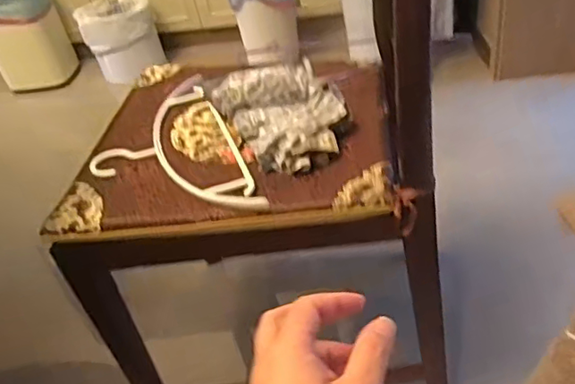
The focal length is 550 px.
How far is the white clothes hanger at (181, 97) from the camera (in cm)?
77.2
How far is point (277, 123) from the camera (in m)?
0.73
